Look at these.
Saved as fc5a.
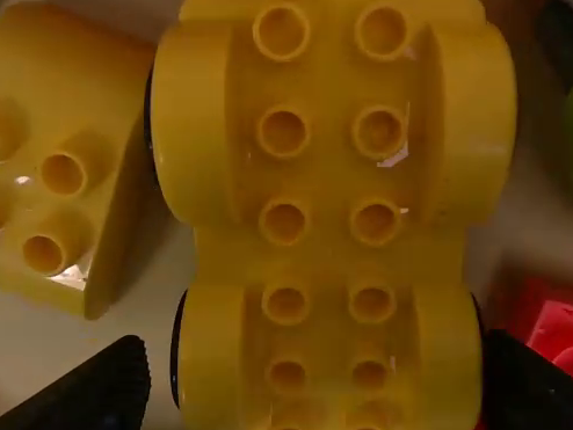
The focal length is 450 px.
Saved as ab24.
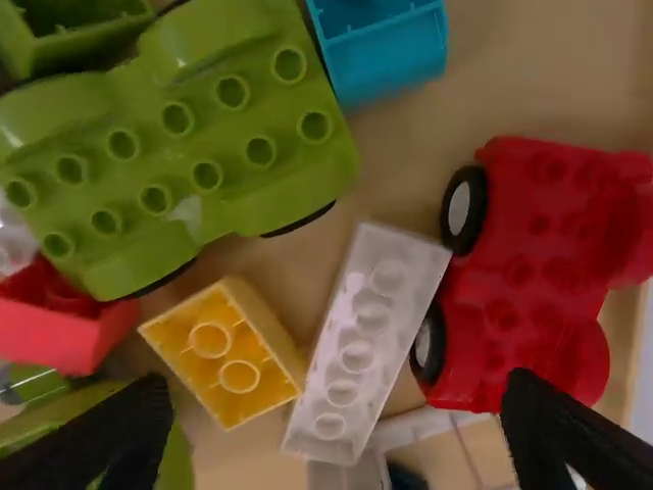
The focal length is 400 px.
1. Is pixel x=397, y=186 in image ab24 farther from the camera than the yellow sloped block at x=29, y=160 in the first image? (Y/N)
Y
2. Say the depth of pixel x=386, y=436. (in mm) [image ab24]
167
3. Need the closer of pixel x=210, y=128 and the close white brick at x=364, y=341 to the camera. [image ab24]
pixel x=210, y=128
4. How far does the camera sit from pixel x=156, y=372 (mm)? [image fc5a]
124
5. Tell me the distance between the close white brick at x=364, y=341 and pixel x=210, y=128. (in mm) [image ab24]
86
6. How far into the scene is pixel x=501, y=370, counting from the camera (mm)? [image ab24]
128
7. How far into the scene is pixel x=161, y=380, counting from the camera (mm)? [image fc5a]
125
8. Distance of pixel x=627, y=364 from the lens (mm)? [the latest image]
162
